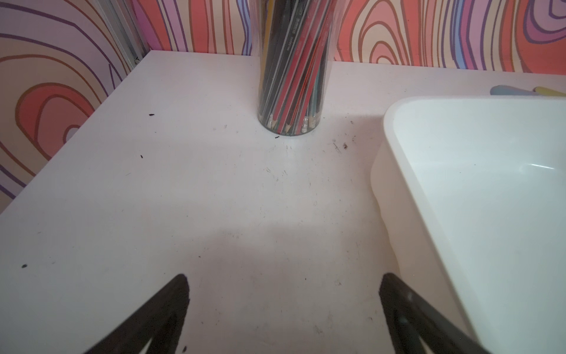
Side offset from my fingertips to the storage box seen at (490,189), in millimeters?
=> Maybe 206mm right.
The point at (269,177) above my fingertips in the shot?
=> Yes.
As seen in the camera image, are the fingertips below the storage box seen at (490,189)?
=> Yes.
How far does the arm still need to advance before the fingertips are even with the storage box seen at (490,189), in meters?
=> The storage box seen at (490,189): 0.107m.
